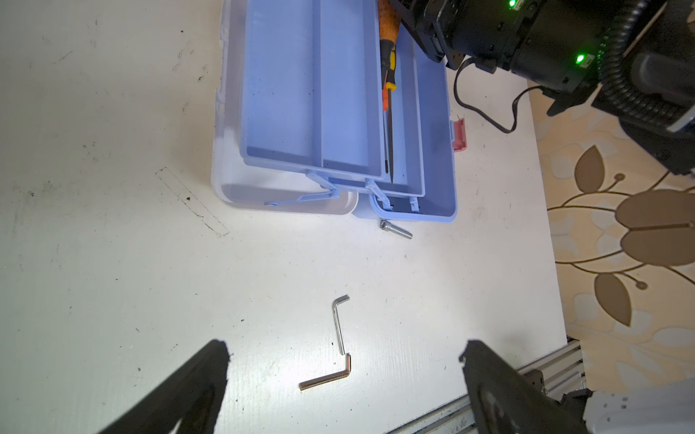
how far is the short steel bolt from the camera along each axis (x right, y down, z forward)? give three numbers in m.
Answer:
[0.078, 0.021, 0.383]
Please report the offset of the pinkish-red latch from the fingertips as a signed x, y, z triple in m along the camera axes x right, y down, z forward.
Answer:
[0.178, -0.172, 0.287]
